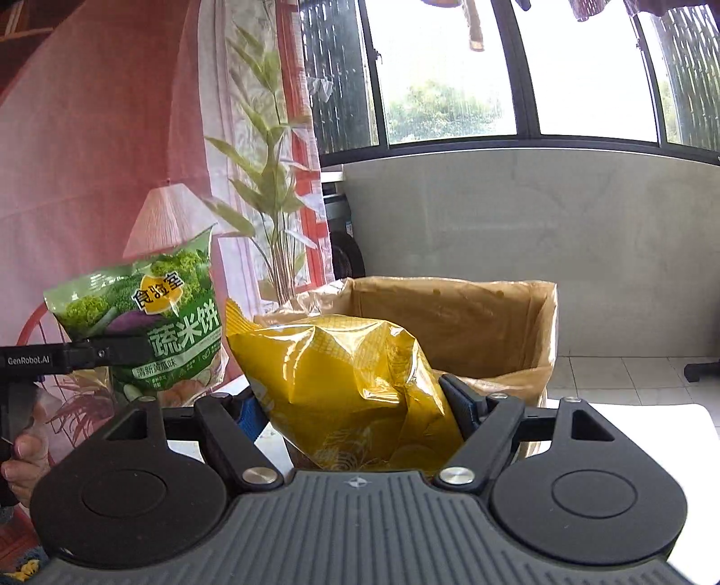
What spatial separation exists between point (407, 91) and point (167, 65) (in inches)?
50.62

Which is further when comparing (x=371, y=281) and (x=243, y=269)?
(x=243, y=269)

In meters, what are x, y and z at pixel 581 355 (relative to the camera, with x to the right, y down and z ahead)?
(1.106, 0.288, 1.387)

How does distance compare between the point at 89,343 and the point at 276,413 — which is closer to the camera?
the point at 276,413

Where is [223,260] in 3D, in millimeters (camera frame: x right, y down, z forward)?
(-290, -81, 686)

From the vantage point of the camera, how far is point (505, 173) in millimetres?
1286

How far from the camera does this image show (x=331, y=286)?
471mm

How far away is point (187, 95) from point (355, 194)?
112.6 centimetres

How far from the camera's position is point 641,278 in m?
1.138

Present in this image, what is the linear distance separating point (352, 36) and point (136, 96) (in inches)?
60.02

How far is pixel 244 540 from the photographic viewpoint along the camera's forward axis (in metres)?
0.039

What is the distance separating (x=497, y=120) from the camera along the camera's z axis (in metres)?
1.338

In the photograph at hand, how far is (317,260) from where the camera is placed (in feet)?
3.121

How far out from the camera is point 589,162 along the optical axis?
109.8cm

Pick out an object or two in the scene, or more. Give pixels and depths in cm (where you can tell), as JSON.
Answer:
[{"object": "balcony window", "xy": [450, 68]}, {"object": "lined cardboard box", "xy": [473, 324], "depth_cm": 41.2}, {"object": "yellow chip bag", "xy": [342, 374]}, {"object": "white table", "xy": [666, 419]}]

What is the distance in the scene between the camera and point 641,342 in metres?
1.215

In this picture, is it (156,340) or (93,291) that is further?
(156,340)

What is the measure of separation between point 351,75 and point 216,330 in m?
1.821
